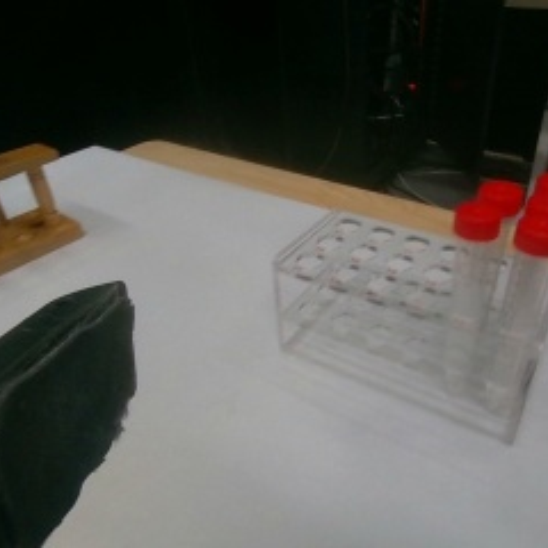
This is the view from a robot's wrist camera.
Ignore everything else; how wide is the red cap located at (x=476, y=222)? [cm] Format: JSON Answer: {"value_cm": 2.0}
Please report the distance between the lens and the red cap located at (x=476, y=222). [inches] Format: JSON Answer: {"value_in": 8.7}
